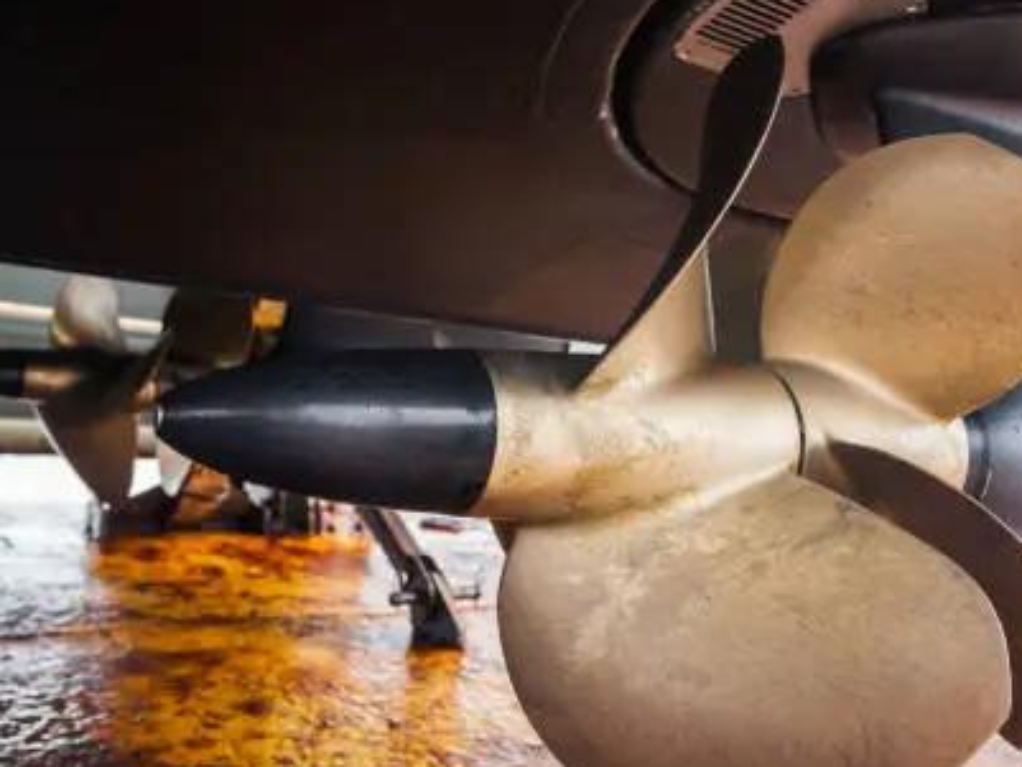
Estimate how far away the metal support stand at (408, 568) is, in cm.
207.0
